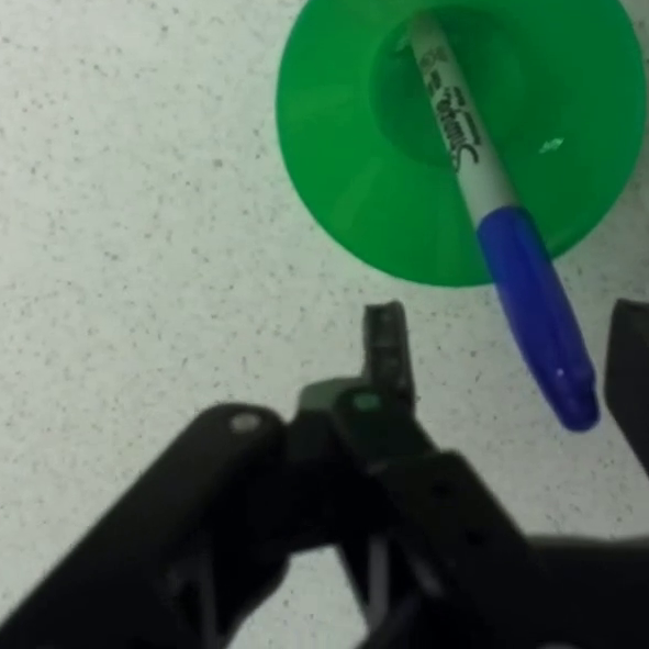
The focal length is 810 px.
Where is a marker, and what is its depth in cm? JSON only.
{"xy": [540, 315], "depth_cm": 15.0}
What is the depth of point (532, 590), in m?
0.078
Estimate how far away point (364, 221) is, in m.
0.185
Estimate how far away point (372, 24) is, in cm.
17.3
